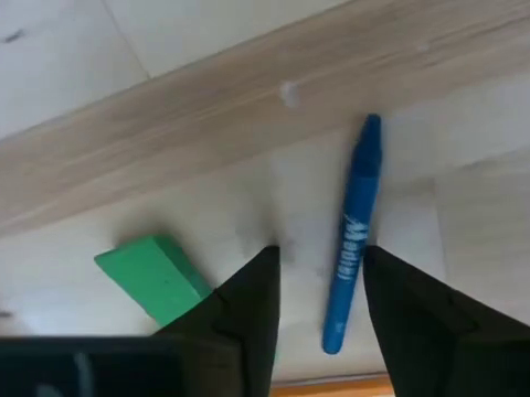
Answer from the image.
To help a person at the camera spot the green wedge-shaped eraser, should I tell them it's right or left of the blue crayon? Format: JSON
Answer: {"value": "left"}
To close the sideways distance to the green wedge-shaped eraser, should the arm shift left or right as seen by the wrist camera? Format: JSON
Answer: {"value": "left"}
